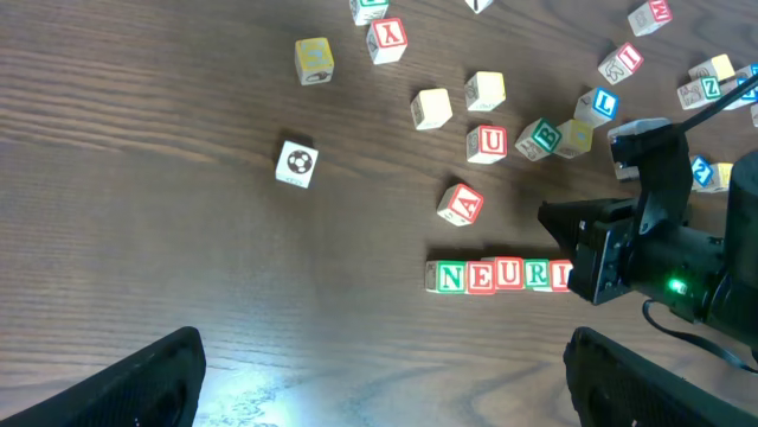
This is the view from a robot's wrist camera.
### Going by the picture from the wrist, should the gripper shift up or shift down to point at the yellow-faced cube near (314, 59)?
up

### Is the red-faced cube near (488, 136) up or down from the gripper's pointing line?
down

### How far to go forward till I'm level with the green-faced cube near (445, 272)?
22.7 cm

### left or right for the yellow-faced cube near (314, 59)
left

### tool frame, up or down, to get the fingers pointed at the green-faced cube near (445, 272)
down

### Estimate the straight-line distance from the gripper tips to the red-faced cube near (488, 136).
33.3 cm

